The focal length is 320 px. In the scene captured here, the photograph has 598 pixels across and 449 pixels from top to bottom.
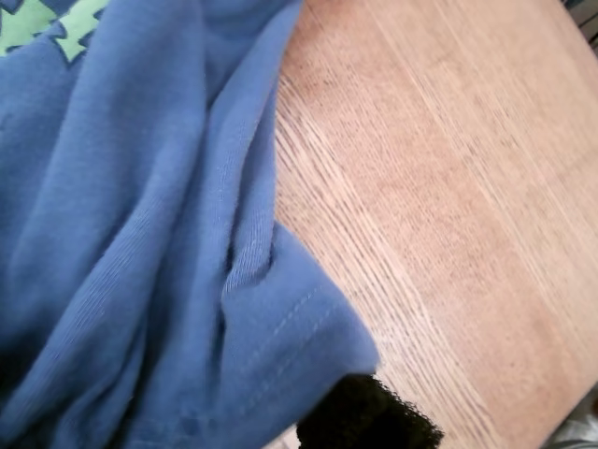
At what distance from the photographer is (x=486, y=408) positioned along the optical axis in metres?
0.176

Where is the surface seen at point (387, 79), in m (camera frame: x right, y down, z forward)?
(0.049, -0.079, 0.183)

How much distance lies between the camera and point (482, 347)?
7.10 inches

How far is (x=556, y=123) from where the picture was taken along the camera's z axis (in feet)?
0.730

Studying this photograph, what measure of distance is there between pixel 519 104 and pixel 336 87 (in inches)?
5.23

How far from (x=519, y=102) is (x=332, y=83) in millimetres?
135

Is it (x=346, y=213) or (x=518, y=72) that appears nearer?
(x=346, y=213)

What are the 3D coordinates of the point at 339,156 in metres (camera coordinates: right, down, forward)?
(0.020, -0.032, 0.166)

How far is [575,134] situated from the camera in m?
0.227

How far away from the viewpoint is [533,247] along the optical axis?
202 mm

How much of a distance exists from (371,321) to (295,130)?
0.332ft

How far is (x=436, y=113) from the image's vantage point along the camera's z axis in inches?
7.54

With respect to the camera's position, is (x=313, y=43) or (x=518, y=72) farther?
(x=518, y=72)

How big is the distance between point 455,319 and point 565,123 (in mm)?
165

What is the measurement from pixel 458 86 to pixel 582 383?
0.661ft

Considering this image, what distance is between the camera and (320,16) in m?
0.174

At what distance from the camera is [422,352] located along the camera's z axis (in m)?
0.168

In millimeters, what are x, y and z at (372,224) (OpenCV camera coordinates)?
(37, 2, 167)

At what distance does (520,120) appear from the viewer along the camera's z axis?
0.697ft

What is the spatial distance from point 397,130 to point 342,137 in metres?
0.035
